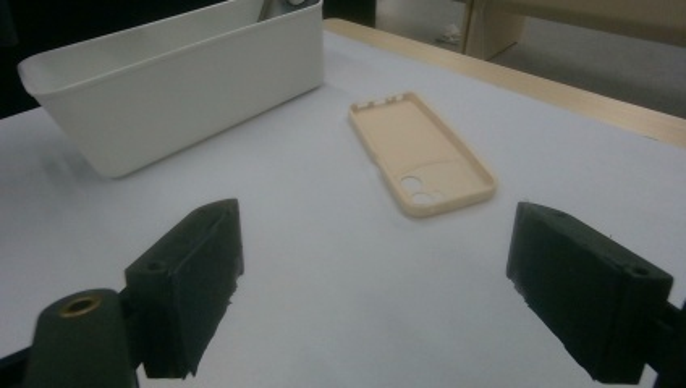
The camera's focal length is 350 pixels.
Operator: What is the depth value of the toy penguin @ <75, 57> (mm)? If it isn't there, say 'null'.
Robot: null
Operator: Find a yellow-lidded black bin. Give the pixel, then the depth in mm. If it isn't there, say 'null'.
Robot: null
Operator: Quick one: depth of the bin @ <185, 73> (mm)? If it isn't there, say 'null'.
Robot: Roughly 312 mm from the viewpoint.
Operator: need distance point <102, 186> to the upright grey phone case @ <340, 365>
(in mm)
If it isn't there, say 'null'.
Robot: null
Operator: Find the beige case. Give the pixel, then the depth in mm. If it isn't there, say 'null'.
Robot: <416, 149>, 334 mm
